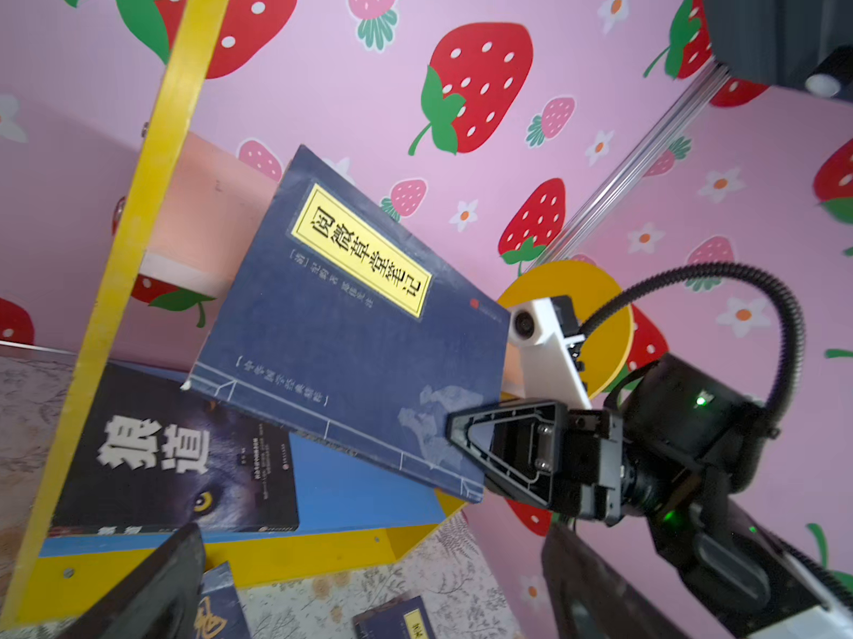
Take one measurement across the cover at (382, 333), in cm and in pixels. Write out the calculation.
Physical size: about 13.4 cm
Opposite edges: (331, 446), (424, 245)
Size in pixels = sqrt((424 - 331)^2 + (446 - 245)^2) = 221 px
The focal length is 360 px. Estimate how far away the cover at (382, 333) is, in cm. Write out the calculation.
Distance = focal length * physical size / size in pixels = 360 * 13.4 / 221 = 21.8 cm
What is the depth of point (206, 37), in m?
0.139
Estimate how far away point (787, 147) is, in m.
0.598
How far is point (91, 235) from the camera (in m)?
0.485
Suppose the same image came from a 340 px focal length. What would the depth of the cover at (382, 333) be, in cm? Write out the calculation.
Distance = focal length * physical size / size in pixels = 340 * 13.4 / 221 = 20.6 cm
